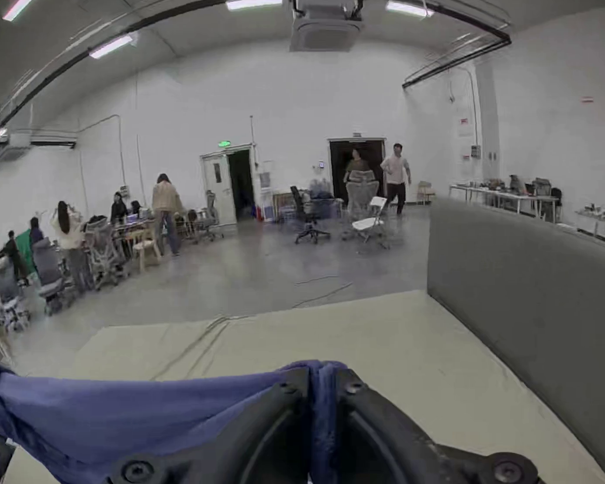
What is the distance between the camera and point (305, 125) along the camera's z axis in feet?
20.675

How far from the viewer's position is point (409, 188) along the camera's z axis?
6.833 metres

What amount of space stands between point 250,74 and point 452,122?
242.18 inches

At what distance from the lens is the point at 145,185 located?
20.600 feet

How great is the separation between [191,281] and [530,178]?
7.707 meters

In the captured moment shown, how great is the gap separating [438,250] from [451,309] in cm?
29.2

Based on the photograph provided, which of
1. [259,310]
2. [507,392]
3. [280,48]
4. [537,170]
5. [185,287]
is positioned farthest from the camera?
[280,48]

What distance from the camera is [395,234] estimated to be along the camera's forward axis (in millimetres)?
4226

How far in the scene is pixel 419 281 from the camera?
243.7 cm

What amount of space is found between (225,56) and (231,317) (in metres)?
7.399

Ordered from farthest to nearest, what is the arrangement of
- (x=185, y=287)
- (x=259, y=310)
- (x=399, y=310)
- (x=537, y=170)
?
1. (x=537, y=170)
2. (x=185, y=287)
3. (x=259, y=310)
4. (x=399, y=310)

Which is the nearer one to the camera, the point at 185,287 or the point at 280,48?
the point at 185,287

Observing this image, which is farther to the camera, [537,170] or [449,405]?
[537,170]

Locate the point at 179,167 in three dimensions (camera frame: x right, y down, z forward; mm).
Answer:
(-3458, -2109, 6306)

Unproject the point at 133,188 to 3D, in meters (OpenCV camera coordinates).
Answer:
(-5.021, -1.680, 6.249)

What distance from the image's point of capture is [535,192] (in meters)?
3.337

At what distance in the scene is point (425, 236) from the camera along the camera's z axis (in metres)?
4.005

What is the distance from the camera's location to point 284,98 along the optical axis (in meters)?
6.076

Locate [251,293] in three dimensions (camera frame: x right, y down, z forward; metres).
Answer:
(-0.570, 0.557, 2.661)

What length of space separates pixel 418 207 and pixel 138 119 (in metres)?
8.657

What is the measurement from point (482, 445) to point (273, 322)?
98.0cm

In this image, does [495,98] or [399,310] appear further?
[495,98]

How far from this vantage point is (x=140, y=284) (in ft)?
10.921
